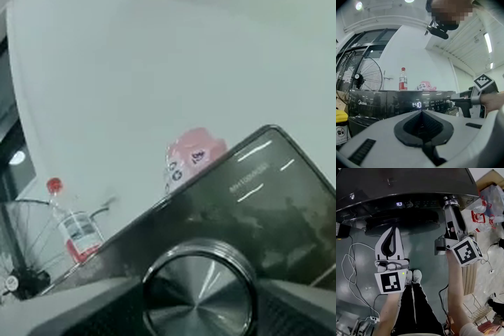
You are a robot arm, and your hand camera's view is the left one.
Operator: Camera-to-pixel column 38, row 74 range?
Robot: 147.5 cm.
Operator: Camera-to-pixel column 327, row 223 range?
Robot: 9.6 cm.
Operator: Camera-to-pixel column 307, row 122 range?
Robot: 77.1 cm.
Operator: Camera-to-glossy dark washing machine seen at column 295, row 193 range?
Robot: 10.6 cm.
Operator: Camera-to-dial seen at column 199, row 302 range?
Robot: 9.4 cm.
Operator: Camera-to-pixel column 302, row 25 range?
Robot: 84.1 cm.
